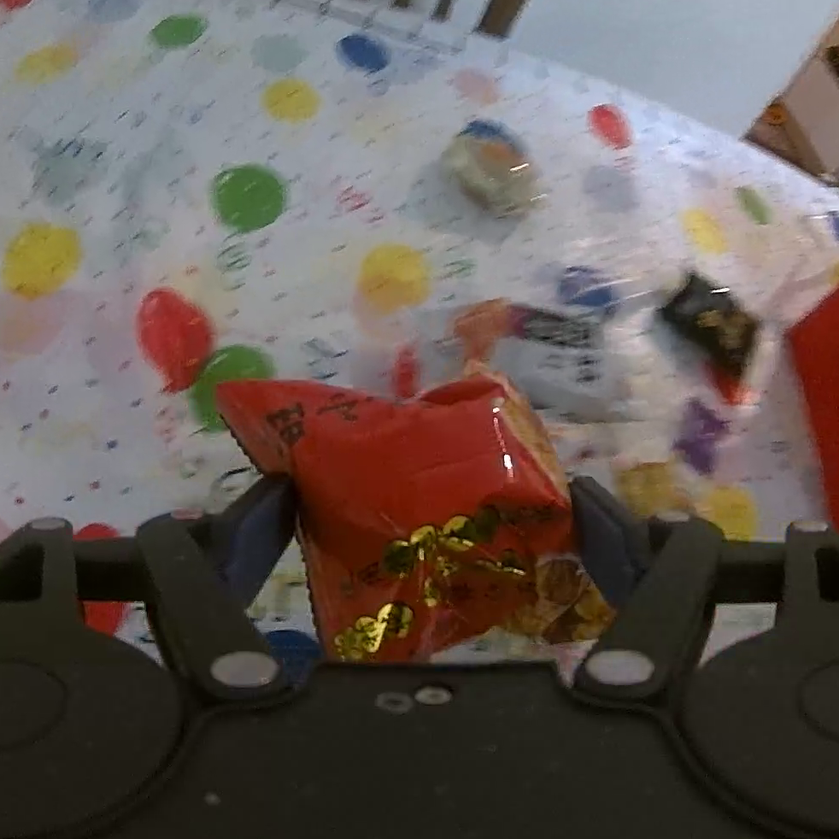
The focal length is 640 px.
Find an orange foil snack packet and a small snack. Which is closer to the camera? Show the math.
Orange foil snack packet: pixel (437, 509), depth ~ 12.5 cm
Small snack: pixel (489, 162), depth ~ 36.9 cm
Comparison: 12.5 < 36.9
Answer: orange foil snack packet
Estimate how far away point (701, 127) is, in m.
0.57
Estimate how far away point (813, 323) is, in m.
0.40
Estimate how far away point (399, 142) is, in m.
0.40
